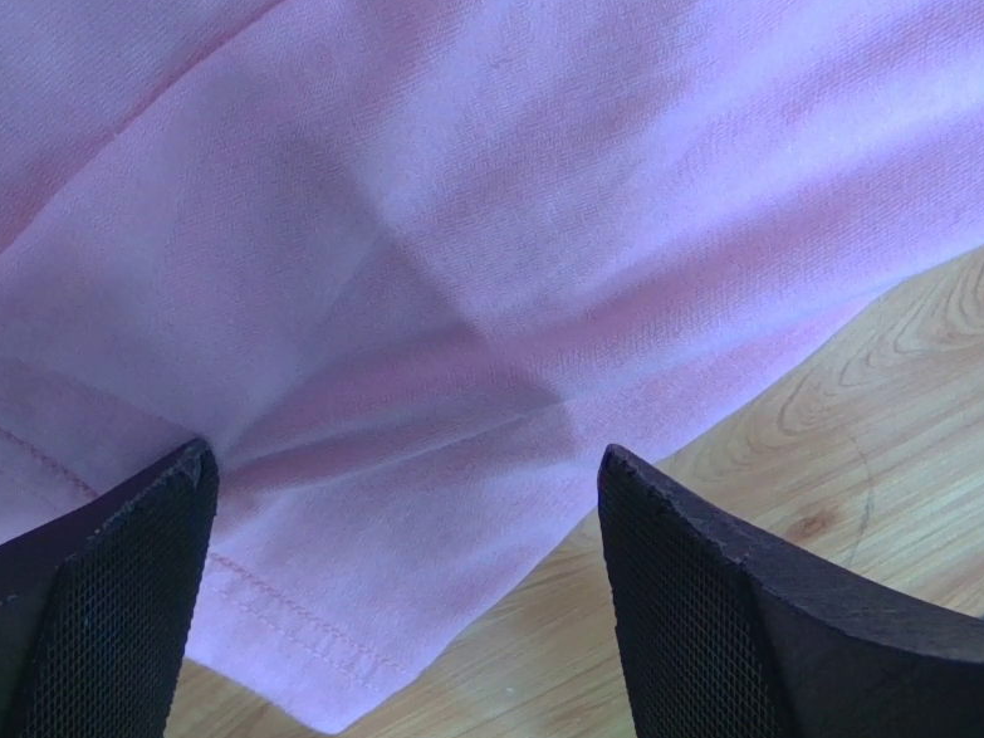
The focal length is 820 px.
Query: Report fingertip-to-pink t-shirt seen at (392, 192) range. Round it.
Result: The distance separating the pink t-shirt seen at (392, 192) from the fingertips is 5 cm.
